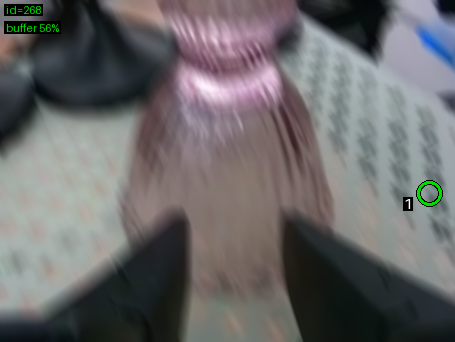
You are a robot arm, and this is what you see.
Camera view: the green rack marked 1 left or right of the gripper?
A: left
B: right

B

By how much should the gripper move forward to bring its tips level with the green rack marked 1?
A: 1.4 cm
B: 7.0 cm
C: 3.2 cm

C

